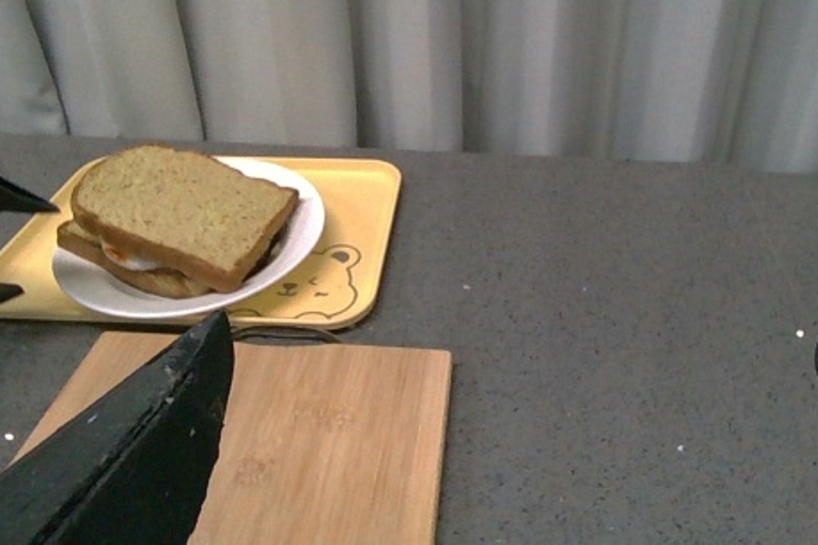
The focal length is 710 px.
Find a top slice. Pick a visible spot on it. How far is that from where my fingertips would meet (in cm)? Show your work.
Where the fingertips would meet: at (507, 330), depth ≈ 10.0 cm
Top slice: at (184, 211), depth ≈ 51.5 cm
Ahead = object depth - fingertip depth = 51.5 - 10.0 = 41.5 cm
Right of the fingertips ≈ -20.2 cm
Down from the fingertips ≈ 0.7 cm
Straight-line distance = √(ahead² + right² + down²) = √(41.5² + (-20.2)² + 0.7²) = 46.2 cm
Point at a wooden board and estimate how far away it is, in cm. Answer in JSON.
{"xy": [321, 499], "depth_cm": 37.1}
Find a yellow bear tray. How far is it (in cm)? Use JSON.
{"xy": [330, 291], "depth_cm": 53.5}
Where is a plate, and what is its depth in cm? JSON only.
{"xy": [84, 282], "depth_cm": 50.9}
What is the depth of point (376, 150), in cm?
73.6
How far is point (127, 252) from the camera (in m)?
0.50
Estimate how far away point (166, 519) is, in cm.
8.2
